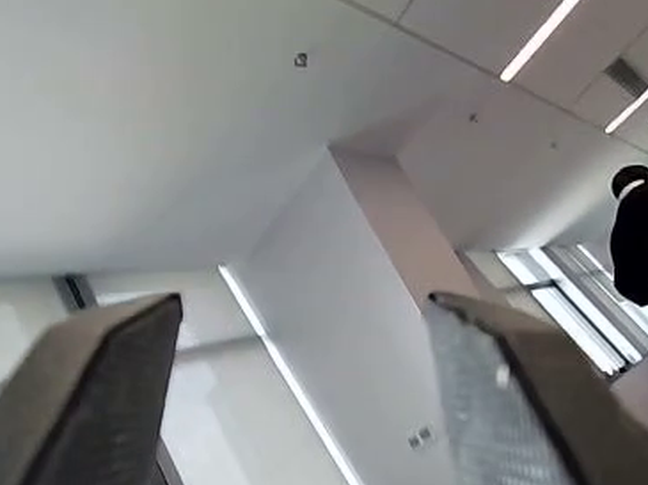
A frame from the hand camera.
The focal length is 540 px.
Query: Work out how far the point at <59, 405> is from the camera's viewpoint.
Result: 6.1 centimeters
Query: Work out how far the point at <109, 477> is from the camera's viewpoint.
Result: 6.9 centimeters
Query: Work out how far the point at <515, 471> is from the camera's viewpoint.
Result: 6.9 centimeters
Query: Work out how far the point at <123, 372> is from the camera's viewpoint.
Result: 7.3 centimeters
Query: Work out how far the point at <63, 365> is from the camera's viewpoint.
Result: 6.6 centimeters
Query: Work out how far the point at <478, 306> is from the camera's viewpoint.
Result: 8.9 centimeters
